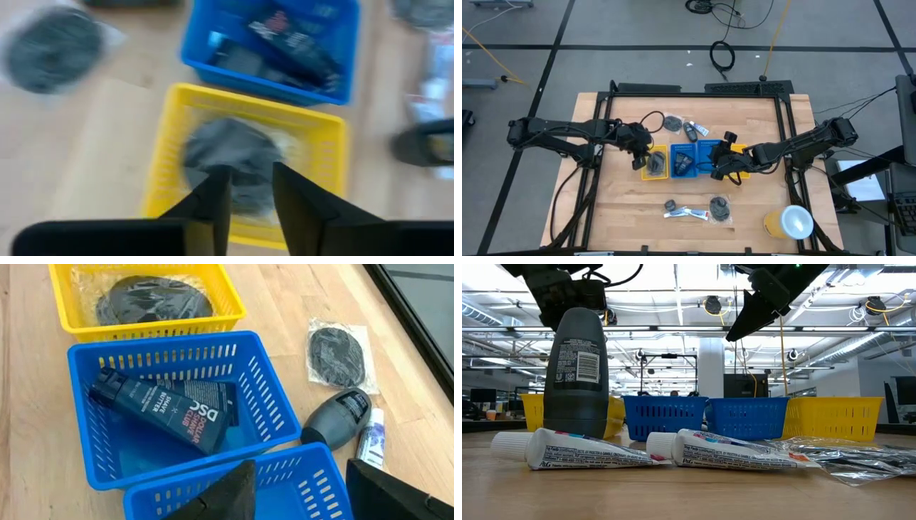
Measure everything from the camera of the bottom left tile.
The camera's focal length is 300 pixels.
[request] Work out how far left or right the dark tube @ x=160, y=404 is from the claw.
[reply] Left 0.094 meters.
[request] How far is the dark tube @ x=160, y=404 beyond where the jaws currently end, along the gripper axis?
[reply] About 0.117 meters.
